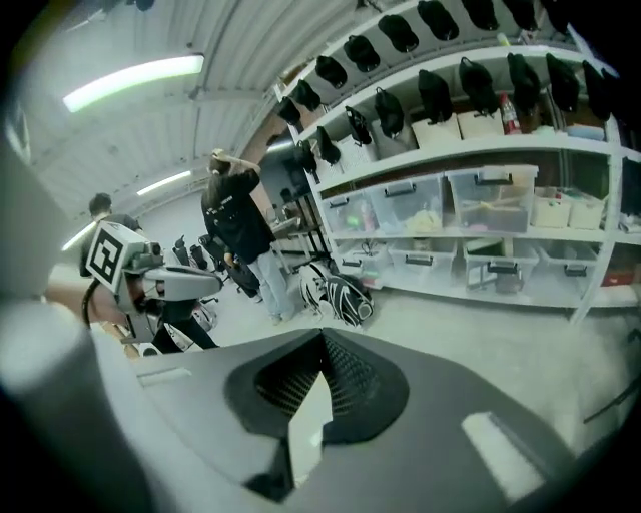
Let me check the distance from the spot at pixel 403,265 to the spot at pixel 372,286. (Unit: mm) 299
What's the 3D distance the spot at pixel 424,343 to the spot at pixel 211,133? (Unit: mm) 4123
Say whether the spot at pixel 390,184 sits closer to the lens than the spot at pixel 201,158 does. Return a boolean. True
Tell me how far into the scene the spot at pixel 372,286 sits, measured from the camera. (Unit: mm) 1137
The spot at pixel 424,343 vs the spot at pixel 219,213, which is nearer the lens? spot at pixel 424,343
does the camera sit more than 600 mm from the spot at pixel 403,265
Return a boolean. True
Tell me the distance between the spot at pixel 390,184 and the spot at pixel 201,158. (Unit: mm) 4130
